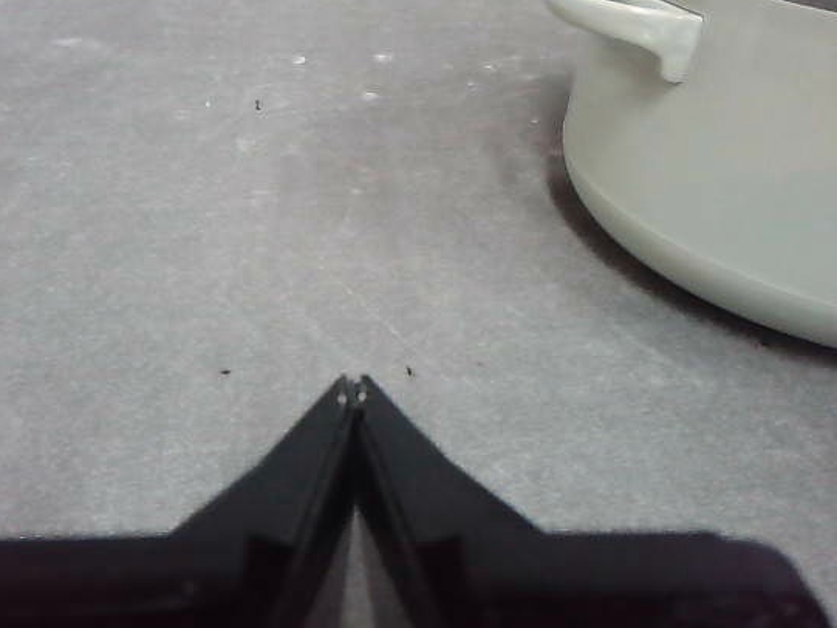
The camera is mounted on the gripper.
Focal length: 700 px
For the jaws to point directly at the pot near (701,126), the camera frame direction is up.
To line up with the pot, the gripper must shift right.
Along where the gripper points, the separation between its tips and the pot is 14.3 cm.
